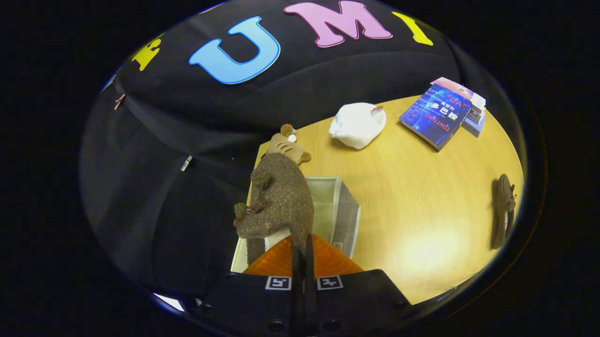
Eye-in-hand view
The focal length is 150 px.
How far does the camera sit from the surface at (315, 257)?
9.9 cm
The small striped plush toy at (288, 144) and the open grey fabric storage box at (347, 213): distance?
37.4 cm
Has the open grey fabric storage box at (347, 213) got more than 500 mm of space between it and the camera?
no
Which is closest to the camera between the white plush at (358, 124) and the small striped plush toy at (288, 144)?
the white plush
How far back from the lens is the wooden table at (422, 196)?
28.4 cm
